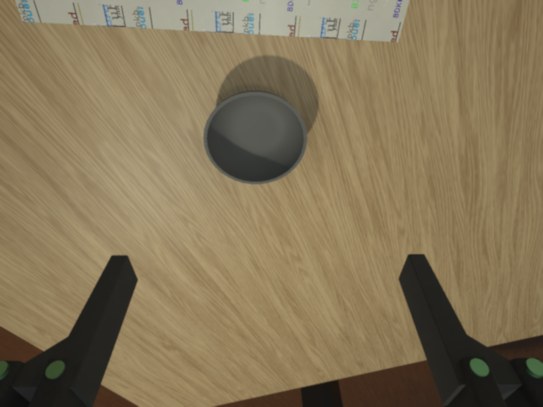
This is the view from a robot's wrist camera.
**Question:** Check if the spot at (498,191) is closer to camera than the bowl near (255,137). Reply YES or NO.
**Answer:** NO

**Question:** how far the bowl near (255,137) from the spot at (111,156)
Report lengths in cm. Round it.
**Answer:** The distance separating the bowl near (255,137) and the spot at (111,156) is roughly 14 cm.

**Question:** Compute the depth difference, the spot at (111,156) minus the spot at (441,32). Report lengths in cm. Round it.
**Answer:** Relative to the spot at (441,32), the spot at (111,156) is further back by 6 cm.

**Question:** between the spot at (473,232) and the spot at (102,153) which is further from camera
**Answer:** Ranking the spot at (473,232) and the spot at (102,153) by depth, the farther comes out as the spot at (473,232).

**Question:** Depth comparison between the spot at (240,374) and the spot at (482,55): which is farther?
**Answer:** Between the spot at (240,374) and the spot at (482,55), the greater distance from the camera belongs to the spot at (240,374).

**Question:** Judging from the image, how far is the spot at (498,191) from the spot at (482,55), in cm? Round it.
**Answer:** The 3D distance between the spot at (498,191) and the spot at (482,55) comes to 17 cm.

